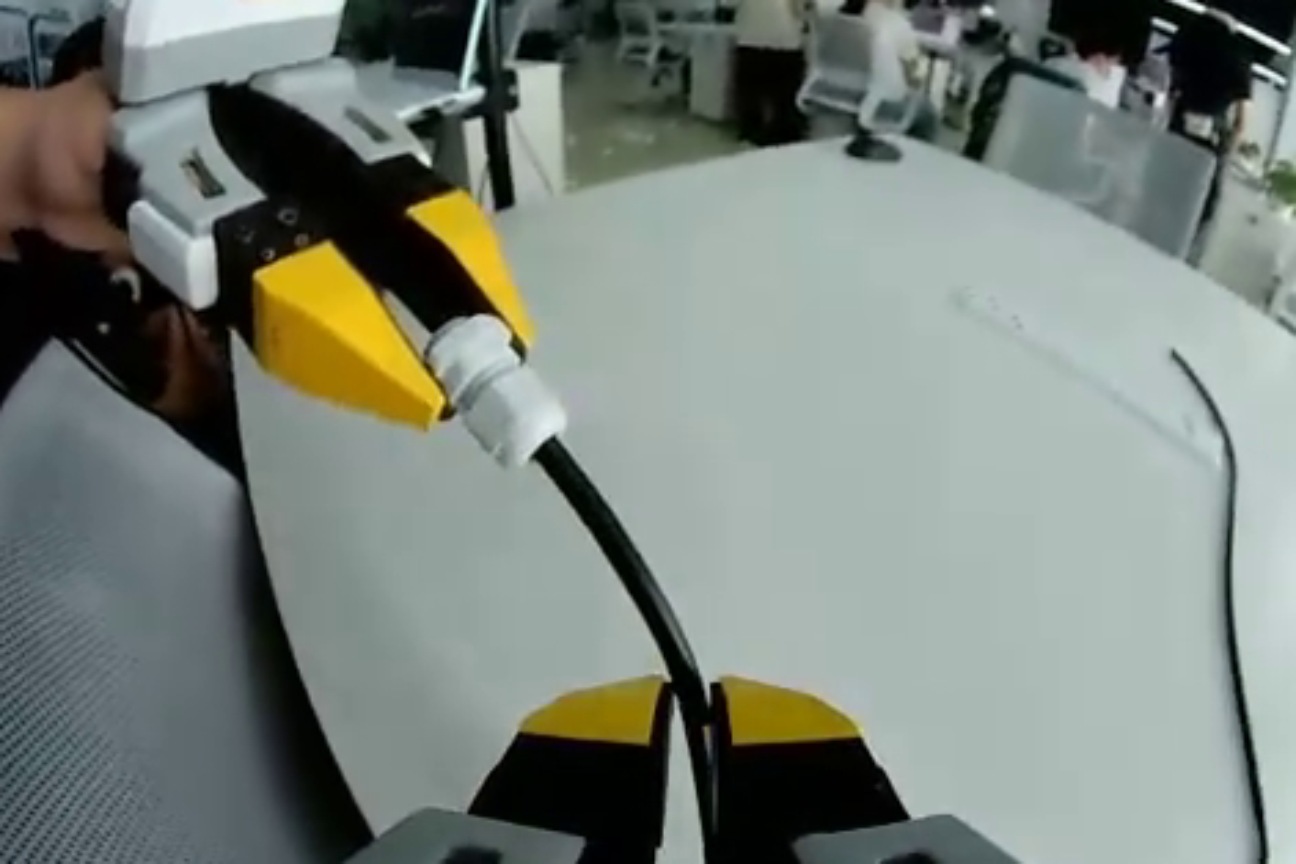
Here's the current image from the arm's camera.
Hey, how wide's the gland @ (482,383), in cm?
1.8 cm
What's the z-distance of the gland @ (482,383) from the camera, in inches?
4.5 in
